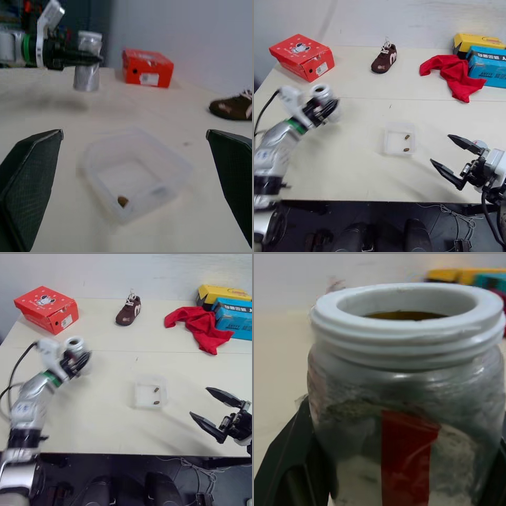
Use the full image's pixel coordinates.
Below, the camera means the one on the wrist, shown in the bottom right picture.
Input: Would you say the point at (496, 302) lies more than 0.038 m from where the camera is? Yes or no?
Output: Yes
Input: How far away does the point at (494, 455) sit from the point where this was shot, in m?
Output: Around 0.063 m
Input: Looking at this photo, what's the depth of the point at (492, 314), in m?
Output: Around 0.057 m
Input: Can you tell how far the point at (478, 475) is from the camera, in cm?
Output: Around 6.3 cm
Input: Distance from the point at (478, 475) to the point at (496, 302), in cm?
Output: Around 4.4 cm
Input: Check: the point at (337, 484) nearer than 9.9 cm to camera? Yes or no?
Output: Yes
